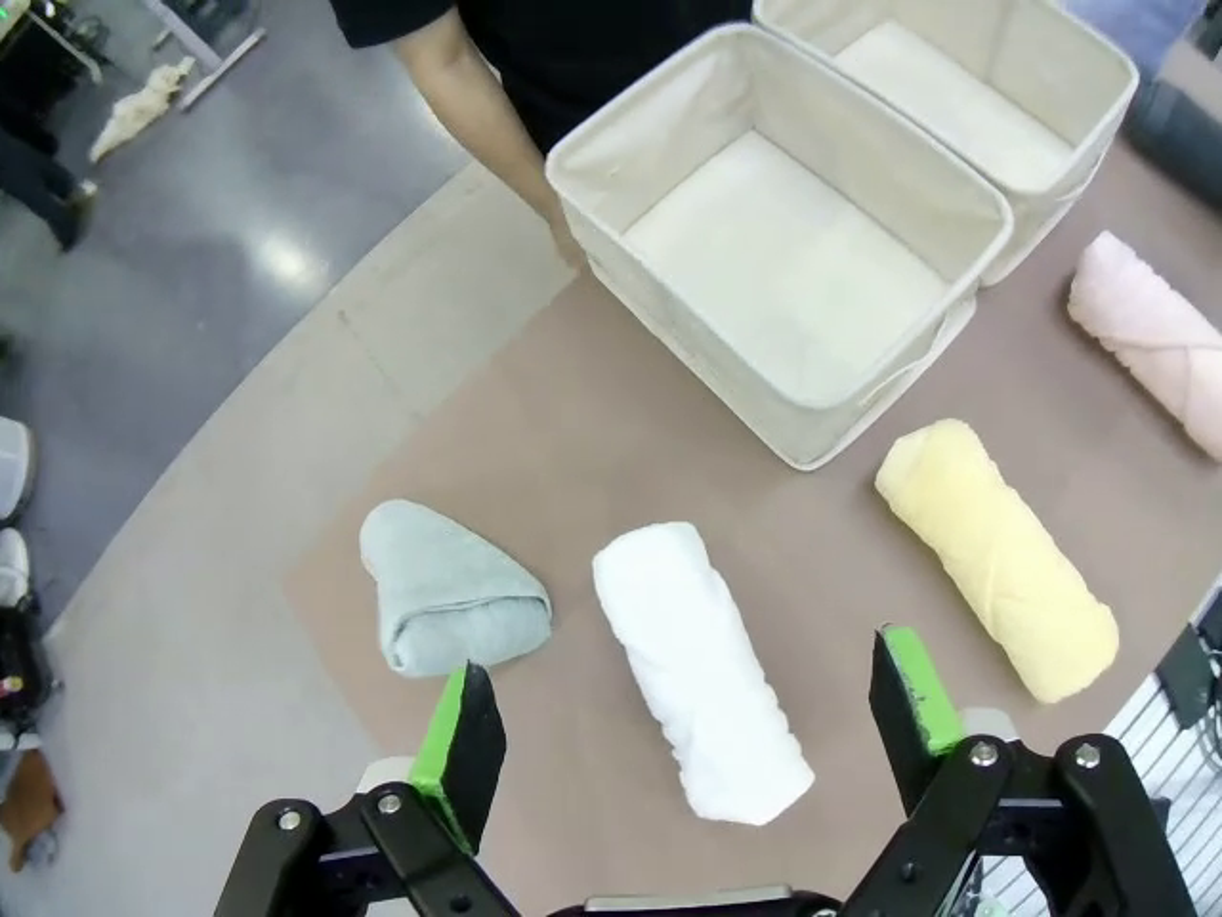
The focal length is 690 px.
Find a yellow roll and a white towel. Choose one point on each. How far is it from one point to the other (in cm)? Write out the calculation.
Yellow roll: pixel (940, 482), depth ≈ 43.1 cm
White towel: pixel (673, 612), depth ≈ 45.4 cm
Gap in the image plane ≈ 20.0 cm
Depth gap = 45.4 − 43.1 = 2.3 cm
Straight-line distance = √(gap in the image plane² + depth gap²) = √(20.0² + 2.3²) = 20.1 cm
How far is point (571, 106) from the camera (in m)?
0.65
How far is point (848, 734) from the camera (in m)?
0.48
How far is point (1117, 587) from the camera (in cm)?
44.6
